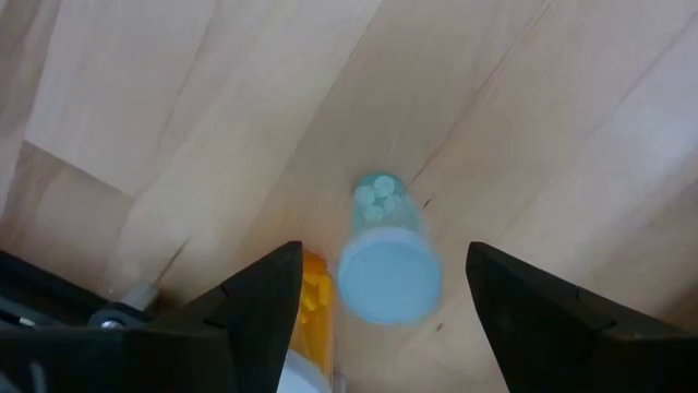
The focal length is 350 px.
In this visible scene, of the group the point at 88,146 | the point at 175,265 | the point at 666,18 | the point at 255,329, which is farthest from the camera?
the point at 175,265

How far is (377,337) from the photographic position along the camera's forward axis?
0.18 metres

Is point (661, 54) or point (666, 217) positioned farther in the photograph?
point (666, 217)

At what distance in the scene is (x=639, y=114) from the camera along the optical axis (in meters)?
0.13

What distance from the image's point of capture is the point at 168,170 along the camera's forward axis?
145 millimetres

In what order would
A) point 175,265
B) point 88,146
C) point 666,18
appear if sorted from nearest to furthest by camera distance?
point 666,18 < point 88,146 < point 175,265

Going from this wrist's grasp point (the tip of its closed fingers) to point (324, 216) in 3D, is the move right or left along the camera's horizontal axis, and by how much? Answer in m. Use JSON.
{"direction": "left", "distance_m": 0.022}

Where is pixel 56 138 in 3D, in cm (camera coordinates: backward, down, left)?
(-14.0, -2.5, 11.9)

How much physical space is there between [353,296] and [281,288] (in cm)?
2.0

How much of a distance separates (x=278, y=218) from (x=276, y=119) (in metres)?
0.04

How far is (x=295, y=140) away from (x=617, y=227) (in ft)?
0.47

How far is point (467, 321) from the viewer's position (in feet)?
0.56

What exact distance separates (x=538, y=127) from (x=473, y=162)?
27 millimetres

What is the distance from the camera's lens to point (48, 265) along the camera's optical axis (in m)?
0.16

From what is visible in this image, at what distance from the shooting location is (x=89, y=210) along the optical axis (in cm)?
15.2

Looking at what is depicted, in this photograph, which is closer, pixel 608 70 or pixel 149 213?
pixel 608 70

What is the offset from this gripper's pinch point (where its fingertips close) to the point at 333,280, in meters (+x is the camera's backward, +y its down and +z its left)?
(-0.054, 0.018, 0.019)

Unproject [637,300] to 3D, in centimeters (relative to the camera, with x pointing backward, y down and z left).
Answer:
(-16.4, 4.8, -13.4)

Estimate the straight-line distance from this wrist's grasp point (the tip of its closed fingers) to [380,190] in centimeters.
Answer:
3.8

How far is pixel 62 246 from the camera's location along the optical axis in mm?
159

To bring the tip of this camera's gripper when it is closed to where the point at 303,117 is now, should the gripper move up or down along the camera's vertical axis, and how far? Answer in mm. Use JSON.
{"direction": "up", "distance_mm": 51}

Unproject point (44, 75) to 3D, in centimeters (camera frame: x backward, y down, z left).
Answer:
(-13.2, -4.7, 11.6)

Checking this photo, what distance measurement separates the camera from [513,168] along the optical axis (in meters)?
0.14

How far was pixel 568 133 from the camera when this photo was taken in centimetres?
13.6

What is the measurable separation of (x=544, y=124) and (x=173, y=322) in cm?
13.8

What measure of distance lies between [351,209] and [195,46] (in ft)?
0.28

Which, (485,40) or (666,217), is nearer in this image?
(485,40)
